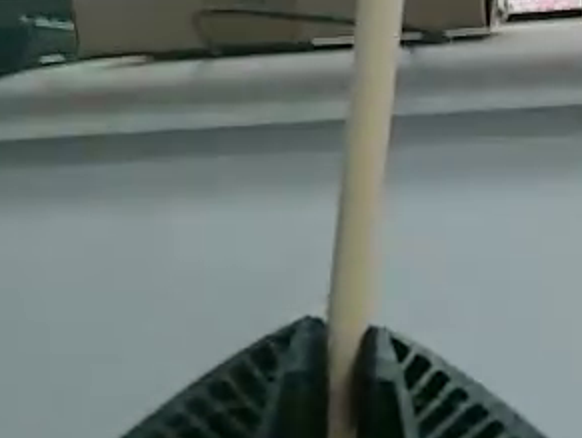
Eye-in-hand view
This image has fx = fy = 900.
camera-to-surface at column 93, row 215 distance - 446 millimetres
the surface at column 109, row 241 distance from viewpoint - 447 millimetres
estimated depth of the surface at column 153, row 225 - 441 millimetres
the surface at column 93, row 215 / the surface at column 141, row 249 distance - 28 millimetres
estimated depth of the surface at column 93, row 233 - 448 millimetres
the surface at column 575, row 297 distance from lens - 404 millimetres
the surface at column 141, row 249 z distance from camera - 445 millimetres
the surface at column 315, row 203 depth value - 420 millimetres
